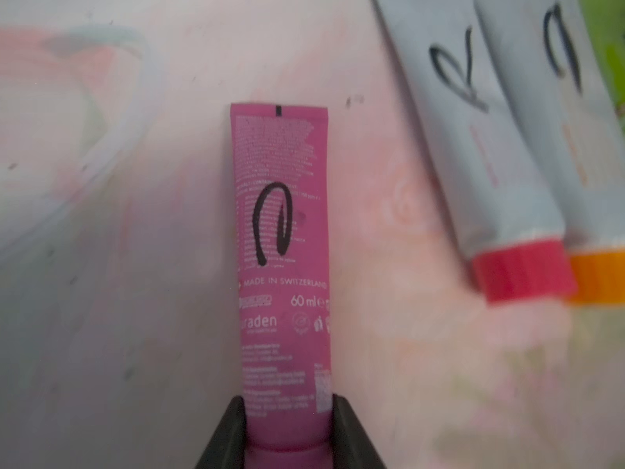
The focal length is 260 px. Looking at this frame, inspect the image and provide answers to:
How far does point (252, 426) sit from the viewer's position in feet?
0.258

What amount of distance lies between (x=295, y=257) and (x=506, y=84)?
0.122 m

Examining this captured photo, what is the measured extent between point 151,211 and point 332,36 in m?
0.123

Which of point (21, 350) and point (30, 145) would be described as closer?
point (21, 350)

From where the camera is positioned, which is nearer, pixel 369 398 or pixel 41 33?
pixel 369 398

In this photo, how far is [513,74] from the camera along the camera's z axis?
130 millimetres

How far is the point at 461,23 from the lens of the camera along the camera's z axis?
0.140 m

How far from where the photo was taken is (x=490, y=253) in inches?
4.14

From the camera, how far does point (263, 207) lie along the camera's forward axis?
0.095m

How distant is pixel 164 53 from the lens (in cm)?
13.6

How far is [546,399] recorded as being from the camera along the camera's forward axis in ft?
0.383

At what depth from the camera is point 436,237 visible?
0.410ft

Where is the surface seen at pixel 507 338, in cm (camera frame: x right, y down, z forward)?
(8.4, 4.3, 12.0)

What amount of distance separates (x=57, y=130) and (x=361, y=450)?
0.595 feet

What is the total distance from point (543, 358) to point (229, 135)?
0.170 metres

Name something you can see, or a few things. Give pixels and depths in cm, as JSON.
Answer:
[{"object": "slim pink plastic toothpaste tube", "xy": [281, 243], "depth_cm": 9.2}]

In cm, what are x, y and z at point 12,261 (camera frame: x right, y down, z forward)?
(-13.7, 1.1, 10.6)

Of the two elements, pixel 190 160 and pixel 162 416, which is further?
pixel 190 160
